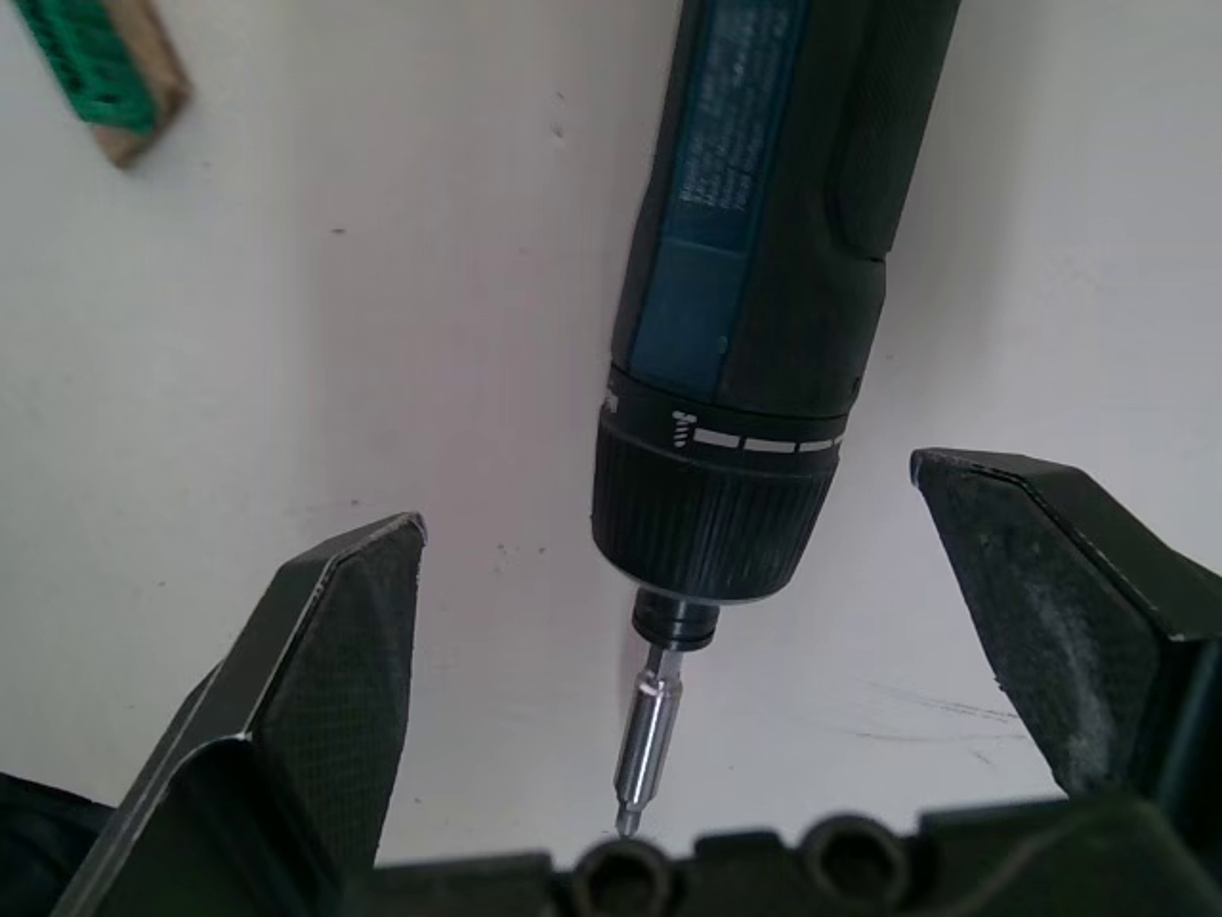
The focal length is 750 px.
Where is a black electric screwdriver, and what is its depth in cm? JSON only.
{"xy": [799, 100], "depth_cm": 9.5}
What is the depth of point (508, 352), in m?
0.150
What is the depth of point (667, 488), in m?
0.117
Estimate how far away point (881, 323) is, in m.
0.129
